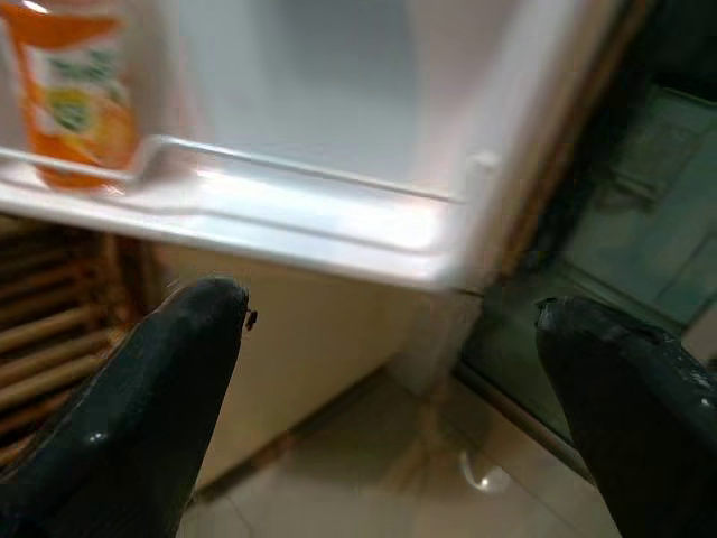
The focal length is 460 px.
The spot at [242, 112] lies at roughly 10.3 in from the camera.
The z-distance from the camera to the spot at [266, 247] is 9.3 in.
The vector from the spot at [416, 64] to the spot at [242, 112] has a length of 4.0 in.
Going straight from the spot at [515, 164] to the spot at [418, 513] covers 32.3 in.
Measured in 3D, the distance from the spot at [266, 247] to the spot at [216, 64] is 4.2 in.
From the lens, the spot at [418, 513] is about 33.4 in away.
